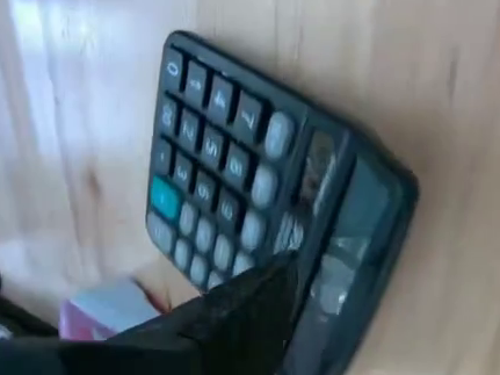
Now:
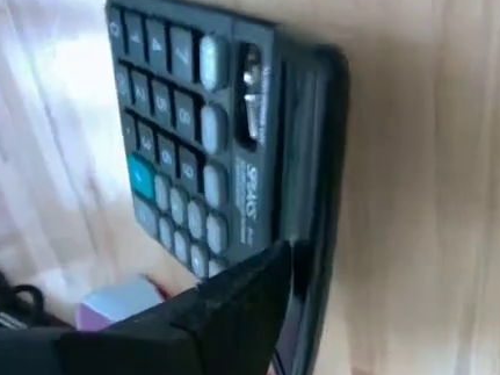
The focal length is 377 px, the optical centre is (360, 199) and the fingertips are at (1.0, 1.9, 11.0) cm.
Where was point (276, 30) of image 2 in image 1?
[354, 133]
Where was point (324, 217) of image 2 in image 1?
[368, 285]
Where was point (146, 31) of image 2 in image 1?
[211, 84]
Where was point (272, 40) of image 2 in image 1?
[347, 139]
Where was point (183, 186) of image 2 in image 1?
[216, 220]
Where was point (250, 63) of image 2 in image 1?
[316, 145]
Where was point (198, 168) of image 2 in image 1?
[240, 213]
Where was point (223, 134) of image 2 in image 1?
[275, 193]
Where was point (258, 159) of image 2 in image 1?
[308, 223]
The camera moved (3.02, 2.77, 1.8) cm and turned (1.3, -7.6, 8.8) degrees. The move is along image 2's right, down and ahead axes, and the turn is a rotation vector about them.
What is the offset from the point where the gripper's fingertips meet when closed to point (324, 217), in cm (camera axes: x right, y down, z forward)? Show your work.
Same point in image 1: (368, 285)
Lens distortion: small
With the camera's turn undone = (368, 285) rotated by (-1.3, 7.6, -8.8) degrees = (433, 289)
Disparity in x = 433 - 324 = 109 px
Pixels from centre = 433 - 360 = 73 px
Depth = (focal length × move right - pixels from centre × move ahead) / disparity = (377 × 3.02 - 73 × 1.8) / 109 = (1138.54 - 131.4) / 109 = 1007.14 / 109 = 9.2 cm
Right of the camera = (x - centre x) × depth / focal length = (324 - 360) × 9.2 / 377 = -0.9 cm
Down from the camera = (y - centre y) × depth / focal length = (217 - 199) × 9.2 / 377 = 0.4 cm
From the fingertips = (right, down, depth) - fingertips = (-0.9, 0.4, 9.2) - (1.0, 1.9, 11.0) = (-1.9, -1.5, -1.8) cm
Between the fingers? no
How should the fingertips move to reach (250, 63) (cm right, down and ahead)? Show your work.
Same point in image 1: (316, 145)
Lens distortion: small
With the camera's turn undone = (316, 145) rotated by (-1.3, 7.6, -8.8) degrees = (359, 158)
Disparity in x = 359 - 250 = 109 px
Pixels from centre = 359 - 360 = -1 px
Depth = (focal length × move right - pixels from centre × move ahead) / disparity = (377 × 3.02 - (-1) × 1.8) / 109 = (1138.54 - (-1.8)) / 109 = 1140.34 / 109 = 10.5 cm
Right of the camera = (x - centre x) × depth / focal length = (250 - 360) × 10.5 / 377 = -3.1 cm
Down from the camera = (y - centre y) × depth / focal length = (63 - 199) × 10.5 / 377 = -3.8 cm
From the fingertips = (right, down, depth) - fingertips = (-3.1, -3.8, 10.5) - (1.0, 1.9, 11.0) = (-4.1, -5.7, -0.5) cm
Between the fingers? no
